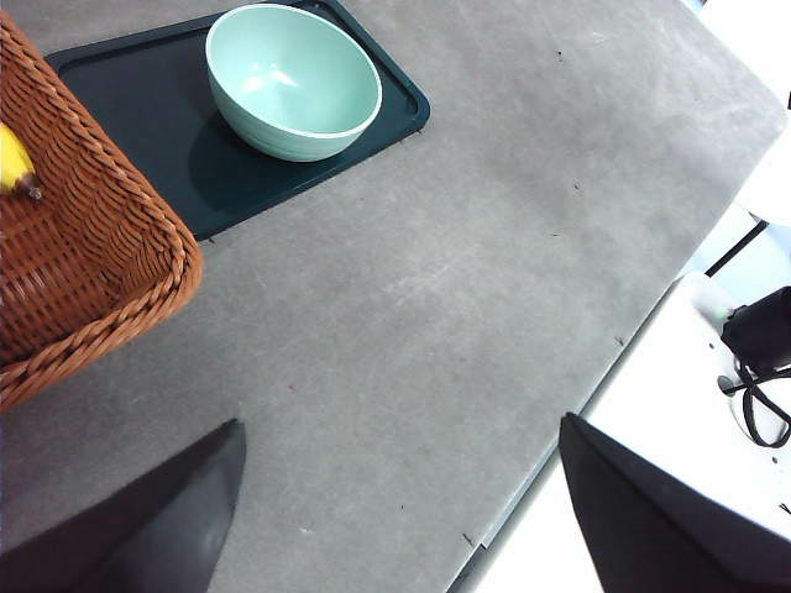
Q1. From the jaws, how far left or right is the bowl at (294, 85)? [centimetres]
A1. 8.8 centimetres to the left

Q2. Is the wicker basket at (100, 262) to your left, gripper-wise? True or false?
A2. true

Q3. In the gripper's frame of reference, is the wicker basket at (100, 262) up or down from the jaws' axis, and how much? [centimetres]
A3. 2.2 centimetres down

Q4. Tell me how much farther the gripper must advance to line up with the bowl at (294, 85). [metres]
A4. about 0.367 metres

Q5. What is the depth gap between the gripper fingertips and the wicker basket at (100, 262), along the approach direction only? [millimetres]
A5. about 199 millimetres

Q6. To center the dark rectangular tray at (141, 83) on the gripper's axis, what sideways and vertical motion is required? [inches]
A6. 7.4 inches to the left, 2.9 inches up

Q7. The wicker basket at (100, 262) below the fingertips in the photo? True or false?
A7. false

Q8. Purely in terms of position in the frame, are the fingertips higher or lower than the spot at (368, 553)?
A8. higher

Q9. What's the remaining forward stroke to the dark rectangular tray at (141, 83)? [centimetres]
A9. about 32.0 centimetres

